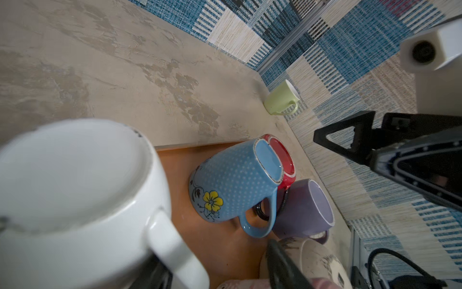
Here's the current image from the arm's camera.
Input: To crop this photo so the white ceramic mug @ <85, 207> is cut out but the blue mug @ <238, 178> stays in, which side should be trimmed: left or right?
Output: left
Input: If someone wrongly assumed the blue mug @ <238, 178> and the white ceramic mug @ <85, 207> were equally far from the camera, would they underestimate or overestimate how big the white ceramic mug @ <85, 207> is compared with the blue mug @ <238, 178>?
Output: overestimate
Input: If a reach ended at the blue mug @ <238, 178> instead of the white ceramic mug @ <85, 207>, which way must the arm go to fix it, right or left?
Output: left
